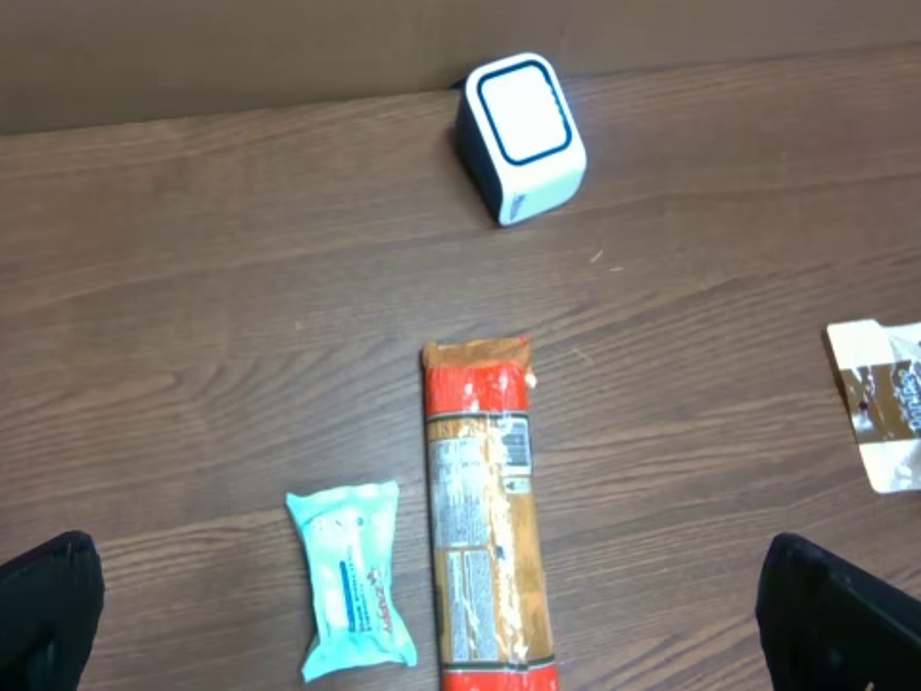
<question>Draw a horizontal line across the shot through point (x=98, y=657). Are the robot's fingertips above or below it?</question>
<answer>The robot's fingertips appear above point (x=98, y=657) in the shot.</answer>
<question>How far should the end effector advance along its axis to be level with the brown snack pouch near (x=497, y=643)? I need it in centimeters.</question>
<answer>The brown snack pouch near (x=497, y=643) is 22.9 centimeters ahead.</answer>
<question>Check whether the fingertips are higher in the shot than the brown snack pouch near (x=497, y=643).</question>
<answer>Yes.</answer>
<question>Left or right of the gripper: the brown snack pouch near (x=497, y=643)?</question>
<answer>right</answer>
